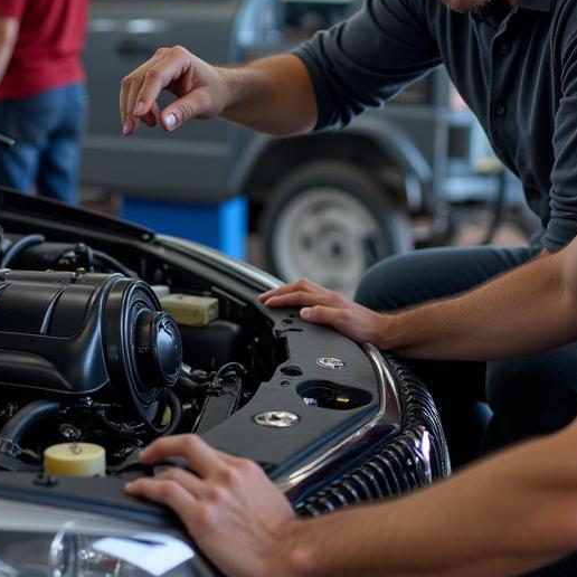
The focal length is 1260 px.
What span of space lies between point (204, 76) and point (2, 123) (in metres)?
2.60

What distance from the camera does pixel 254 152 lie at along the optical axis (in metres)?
5.19

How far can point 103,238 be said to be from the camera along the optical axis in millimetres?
2323

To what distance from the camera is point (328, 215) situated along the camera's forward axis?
17.5ft

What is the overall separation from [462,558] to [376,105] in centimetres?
167

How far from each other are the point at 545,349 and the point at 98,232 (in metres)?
0.88

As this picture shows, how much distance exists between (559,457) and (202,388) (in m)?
0.78

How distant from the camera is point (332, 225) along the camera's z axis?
211 inches

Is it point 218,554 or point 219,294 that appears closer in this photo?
point 218,554

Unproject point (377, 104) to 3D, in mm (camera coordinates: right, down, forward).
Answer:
(198, -410, 2775)

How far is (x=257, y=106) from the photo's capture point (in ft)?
8.67

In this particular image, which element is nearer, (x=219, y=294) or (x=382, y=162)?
(x=219, y=294)

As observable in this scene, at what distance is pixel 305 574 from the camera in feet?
4.26

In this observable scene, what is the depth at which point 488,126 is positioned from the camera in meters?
2.51

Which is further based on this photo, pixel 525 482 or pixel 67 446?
pixel 67 446

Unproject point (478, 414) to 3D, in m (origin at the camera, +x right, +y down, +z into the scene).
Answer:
(0.36, 0.24, 2.37)

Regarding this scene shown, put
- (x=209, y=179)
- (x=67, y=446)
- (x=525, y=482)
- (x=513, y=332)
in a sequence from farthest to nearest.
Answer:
1. (x=209, y=179)
2. (x=513, y=332)
3. (x=67, y=446)
4. (x=525, y=482)

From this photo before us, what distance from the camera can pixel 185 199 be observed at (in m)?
5.26

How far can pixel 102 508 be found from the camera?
1.31 m

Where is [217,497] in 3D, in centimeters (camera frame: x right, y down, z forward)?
(-7, 22, 135)

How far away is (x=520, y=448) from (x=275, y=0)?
4324 mm

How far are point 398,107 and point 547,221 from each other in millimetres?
2763

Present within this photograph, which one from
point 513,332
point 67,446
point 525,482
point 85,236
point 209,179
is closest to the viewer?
point 525,482
